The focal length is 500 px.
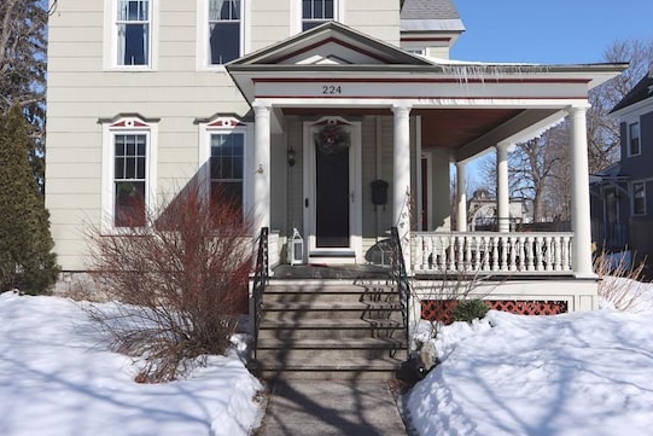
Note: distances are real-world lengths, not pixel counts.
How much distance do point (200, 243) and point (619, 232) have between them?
19.0 metres

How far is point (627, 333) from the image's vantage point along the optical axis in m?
6.02

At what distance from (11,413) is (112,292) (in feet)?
7.28

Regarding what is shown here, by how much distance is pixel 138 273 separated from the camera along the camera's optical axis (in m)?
5.74

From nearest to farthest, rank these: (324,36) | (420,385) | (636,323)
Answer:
(420,385) < (636,323) < (324,36)

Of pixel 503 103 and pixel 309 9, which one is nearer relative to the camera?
pixel 503 103

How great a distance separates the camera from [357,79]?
24.8 ft

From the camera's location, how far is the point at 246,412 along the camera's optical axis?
480 cm

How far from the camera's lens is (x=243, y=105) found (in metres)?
10.0

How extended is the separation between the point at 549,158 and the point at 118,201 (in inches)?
1366

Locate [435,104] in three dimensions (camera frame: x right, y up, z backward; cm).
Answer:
(169, 176, -768)

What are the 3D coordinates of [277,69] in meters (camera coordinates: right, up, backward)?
(-0.74, 2.21, -7.33)

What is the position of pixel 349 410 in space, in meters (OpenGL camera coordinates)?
(0.23, -1.91, -4.96)

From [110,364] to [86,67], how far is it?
721cm

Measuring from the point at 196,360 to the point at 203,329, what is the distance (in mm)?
362

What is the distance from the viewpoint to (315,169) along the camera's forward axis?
9.67m

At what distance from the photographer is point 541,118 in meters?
9.03

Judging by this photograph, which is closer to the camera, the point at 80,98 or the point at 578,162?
the point at 578,162

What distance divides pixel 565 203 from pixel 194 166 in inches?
1357

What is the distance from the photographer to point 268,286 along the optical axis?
7084 mm

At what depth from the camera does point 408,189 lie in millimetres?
7662

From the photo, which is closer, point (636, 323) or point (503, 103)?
point (636, 323)

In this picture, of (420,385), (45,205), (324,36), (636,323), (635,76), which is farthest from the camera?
(635,76)
